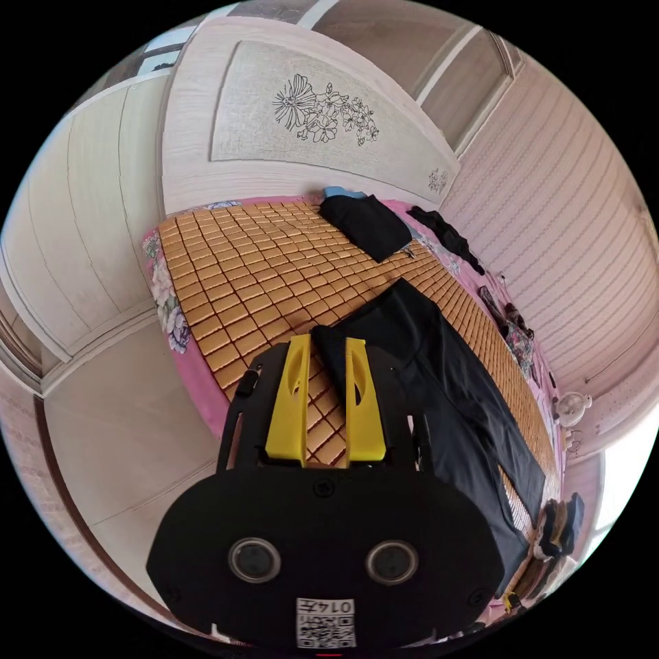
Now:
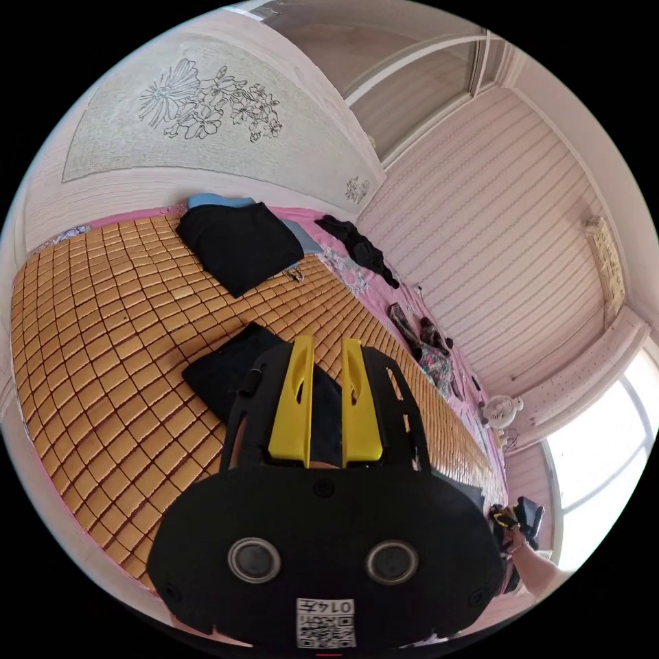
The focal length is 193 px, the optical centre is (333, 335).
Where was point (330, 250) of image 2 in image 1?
[425, 237]
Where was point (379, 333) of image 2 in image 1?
[473, 309]
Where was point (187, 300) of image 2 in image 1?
[347, 260]
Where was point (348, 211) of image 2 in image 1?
[431, 202]
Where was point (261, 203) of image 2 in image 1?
[373, 196]
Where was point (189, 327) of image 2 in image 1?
[354, 276]
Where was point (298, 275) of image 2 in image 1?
[411, 253]
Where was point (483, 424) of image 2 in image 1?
[554, 419]
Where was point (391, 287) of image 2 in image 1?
[478, 274]
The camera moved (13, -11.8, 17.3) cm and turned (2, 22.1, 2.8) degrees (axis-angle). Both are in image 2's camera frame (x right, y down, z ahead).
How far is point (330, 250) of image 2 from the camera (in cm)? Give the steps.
In image 1: (425, 237)
Lens distortion: too large to triangulate
Depth: about 102.4 cm
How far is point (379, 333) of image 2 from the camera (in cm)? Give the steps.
In image 1: (473, 309)
Lens distortion: too large to triangulate
Depth: about 80.6 cm
